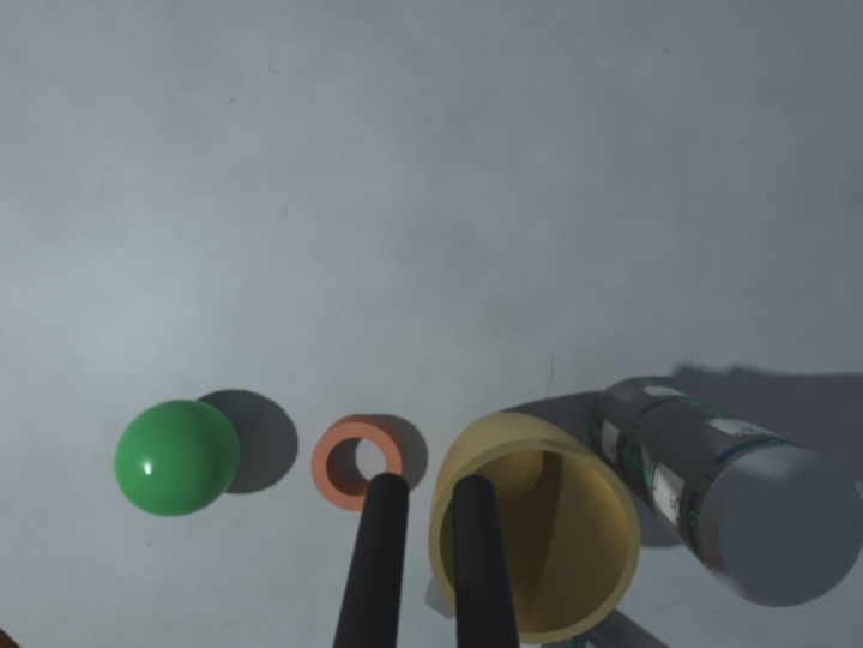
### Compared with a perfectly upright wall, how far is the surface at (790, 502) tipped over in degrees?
90

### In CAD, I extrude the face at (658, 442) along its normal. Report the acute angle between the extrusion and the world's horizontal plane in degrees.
0

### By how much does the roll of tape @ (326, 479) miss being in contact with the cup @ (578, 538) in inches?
0.9

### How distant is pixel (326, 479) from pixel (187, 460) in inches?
2.8

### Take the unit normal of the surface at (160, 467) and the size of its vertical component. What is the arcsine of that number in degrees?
79

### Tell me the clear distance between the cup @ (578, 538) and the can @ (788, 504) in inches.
0.4

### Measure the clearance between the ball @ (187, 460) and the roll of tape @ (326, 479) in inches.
1.4

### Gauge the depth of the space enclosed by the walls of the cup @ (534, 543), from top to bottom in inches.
3.8

